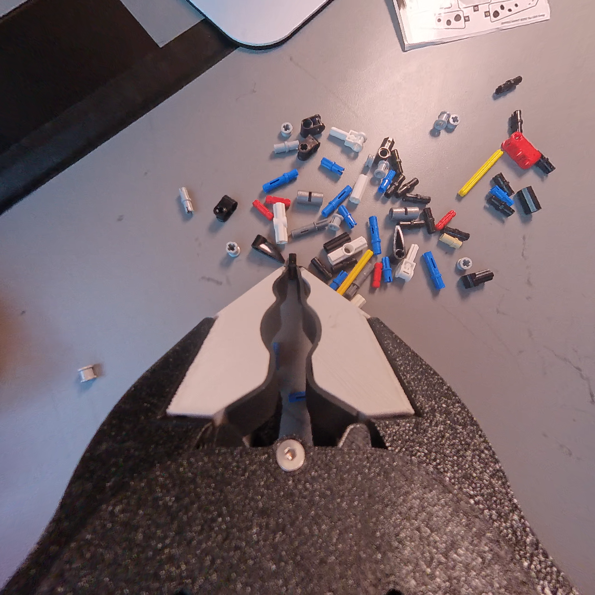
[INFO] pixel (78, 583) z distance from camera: 1.5 in
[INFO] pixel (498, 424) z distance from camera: 5.7 in
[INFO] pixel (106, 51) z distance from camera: 6.6 in
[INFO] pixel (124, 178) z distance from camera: 6.3 in
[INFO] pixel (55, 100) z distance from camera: 6.4 in
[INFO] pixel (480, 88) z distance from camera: 6.6 in
